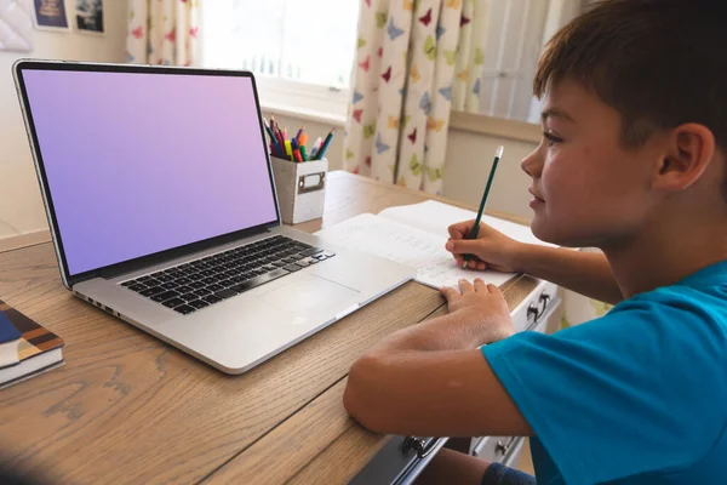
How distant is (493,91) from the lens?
1871 mm

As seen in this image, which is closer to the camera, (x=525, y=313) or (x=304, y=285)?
(x=304, y=285)

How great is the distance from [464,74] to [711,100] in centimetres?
138

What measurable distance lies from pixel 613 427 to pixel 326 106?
2.15 metres

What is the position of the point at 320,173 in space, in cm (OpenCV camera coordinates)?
(-8, -13, 109)

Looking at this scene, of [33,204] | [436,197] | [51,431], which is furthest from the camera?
[33,204]

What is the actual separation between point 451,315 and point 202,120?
481 mm

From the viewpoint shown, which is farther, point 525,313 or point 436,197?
point 436,197

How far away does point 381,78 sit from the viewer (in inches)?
75.0

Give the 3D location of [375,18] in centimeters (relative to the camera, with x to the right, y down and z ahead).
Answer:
(4, -74, 187)

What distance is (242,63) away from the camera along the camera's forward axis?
265 cm

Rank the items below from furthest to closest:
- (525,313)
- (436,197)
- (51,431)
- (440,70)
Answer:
(440,70)
(436,197)
(525,313)
(51,431)

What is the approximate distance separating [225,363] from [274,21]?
2231mm

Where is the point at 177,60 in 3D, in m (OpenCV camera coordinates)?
(-0.81, -0.80, 2.46)

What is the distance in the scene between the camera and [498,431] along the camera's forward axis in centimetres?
51

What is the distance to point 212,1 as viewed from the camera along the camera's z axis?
2.54m

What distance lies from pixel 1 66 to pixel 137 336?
209 cm

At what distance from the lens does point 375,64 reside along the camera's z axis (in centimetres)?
194

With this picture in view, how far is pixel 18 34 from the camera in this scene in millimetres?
2176

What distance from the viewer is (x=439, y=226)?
3.78ft

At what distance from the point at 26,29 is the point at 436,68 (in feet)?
5.32

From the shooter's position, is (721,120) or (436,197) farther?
(436,197)

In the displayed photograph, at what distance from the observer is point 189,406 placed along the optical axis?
0.52 m
